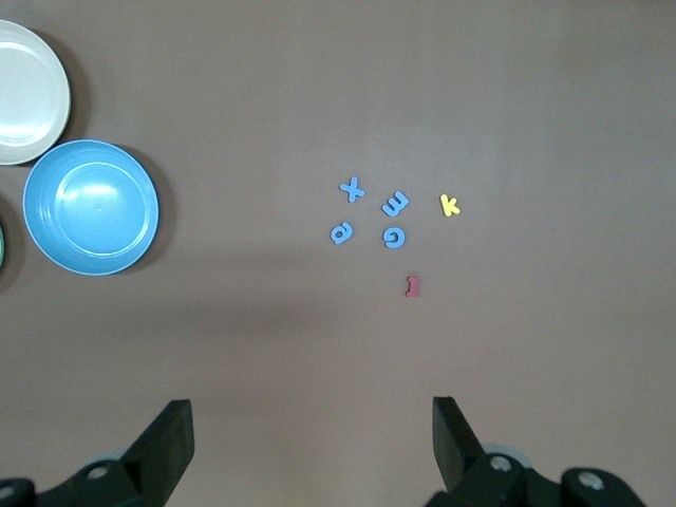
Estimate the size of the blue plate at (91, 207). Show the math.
True span ≈ 19.7 cm
Edge pixels: (23, 207), (158, 207)
Apparent span = 158 − 23 = 135 px
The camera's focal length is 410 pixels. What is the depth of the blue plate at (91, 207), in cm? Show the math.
Depth = focal length × true span ÷ apparent span = 410 × 19.7 ÷ 135 = 59.8 cm
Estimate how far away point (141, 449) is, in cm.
11.5
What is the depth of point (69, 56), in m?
0.594
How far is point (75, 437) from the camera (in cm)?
66.5
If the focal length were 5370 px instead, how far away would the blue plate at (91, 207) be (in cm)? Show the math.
Depth = focal length × true span ÷ apparent span = 5370 × 19.7 ÷ 135 = 783.6 cm
